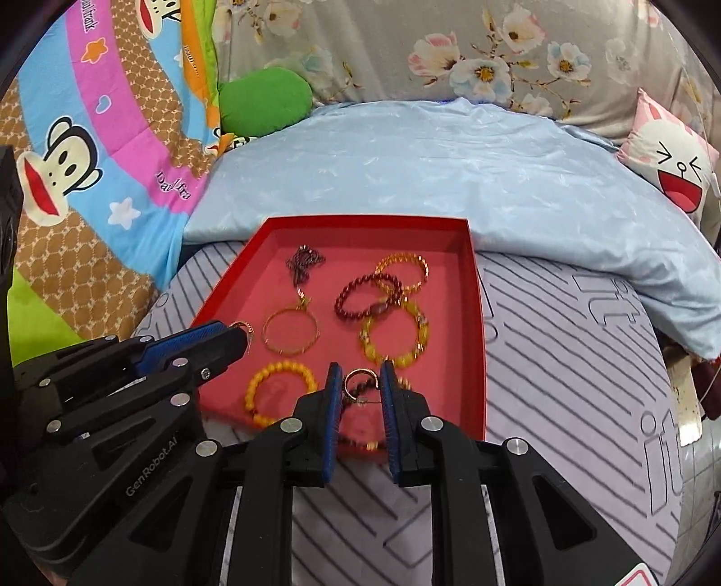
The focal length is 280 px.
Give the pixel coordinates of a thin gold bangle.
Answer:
[291, 334]

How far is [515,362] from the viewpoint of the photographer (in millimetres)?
208

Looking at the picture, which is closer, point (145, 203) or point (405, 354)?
point (405, 354)

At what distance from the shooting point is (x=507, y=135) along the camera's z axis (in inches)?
21.86

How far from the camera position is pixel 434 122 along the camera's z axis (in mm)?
614

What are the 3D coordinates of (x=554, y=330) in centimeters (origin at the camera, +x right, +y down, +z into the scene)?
(18.4, 2.6, 22.1)

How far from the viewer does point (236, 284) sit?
0.910ft

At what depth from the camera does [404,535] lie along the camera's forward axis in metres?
0.134

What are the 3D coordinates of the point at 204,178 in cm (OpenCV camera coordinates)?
(-31.7, -25.0, 45.6)

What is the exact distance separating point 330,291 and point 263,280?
88 millimetres

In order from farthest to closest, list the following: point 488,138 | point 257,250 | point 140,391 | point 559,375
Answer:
1. point 488,138
2. point 257,250
3. point 559,375
4. point 140,391

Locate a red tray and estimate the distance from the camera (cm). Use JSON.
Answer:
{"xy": [478, 316], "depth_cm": 19.5}

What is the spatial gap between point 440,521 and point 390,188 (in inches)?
15.03

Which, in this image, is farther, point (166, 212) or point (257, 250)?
point (166, 212)

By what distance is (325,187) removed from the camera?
390 millimetres

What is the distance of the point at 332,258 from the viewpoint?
12.84 inches

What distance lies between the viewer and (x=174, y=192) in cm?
41.2

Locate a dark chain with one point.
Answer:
(304, 264)

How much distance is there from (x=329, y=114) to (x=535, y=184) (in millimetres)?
695

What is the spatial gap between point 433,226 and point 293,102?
0.812 m
